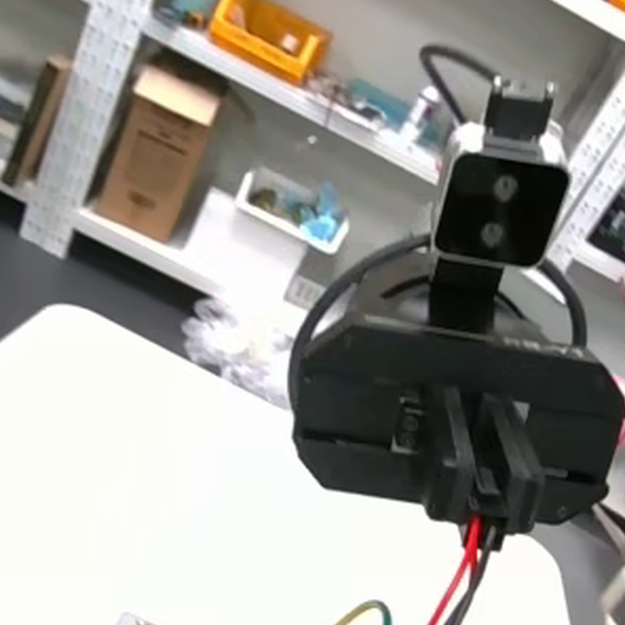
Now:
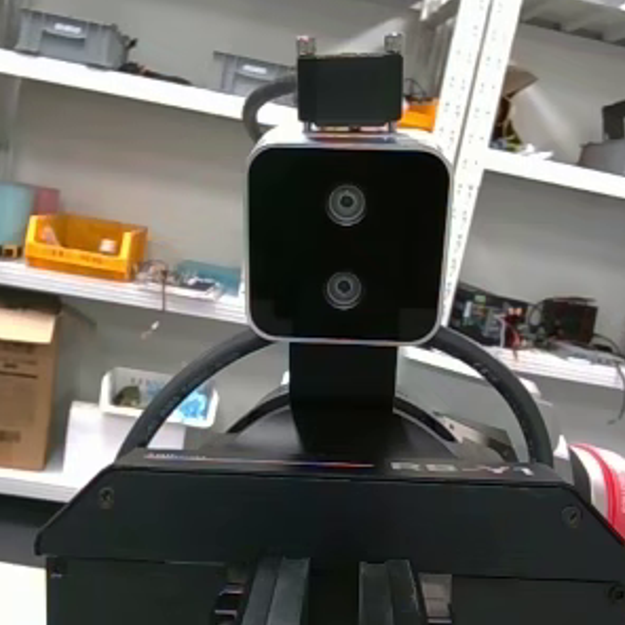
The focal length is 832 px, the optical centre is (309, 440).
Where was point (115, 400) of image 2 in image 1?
[251, 198]
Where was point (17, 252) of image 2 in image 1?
[203, 23]
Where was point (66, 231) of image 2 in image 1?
[254, 14]
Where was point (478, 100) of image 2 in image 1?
out of view
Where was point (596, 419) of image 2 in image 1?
out of view
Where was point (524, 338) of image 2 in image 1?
out of view
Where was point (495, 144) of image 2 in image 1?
out of view
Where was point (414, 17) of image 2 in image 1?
out of view
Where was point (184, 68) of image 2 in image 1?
out of view
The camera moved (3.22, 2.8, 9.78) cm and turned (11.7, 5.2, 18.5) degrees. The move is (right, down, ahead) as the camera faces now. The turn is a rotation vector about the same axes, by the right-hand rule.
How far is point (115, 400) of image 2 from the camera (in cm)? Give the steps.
Same point in image 1: (251, 198)
Lens distortion: small
With the camera's turn undone = (251, 198) rotated by (-11.7, -5.2, -18.5) degrees = (133, 411)
Disparity in x = 133 - 115 = 18 px
Pixels from centre = 133 - 309 = -176 px
Depth = (focal length * move right - pixels from centre * move ahead) / disparity = (832 * 3.22 - (-176) * 9.78) / 18 = (2679.04 - (-1721.28)) / 18 = 4400.32 / 18 = 244.5 cm
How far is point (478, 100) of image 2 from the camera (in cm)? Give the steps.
Same point in image 1: out of view, so can't triangulate
Depth by eye: about 211.1 cm
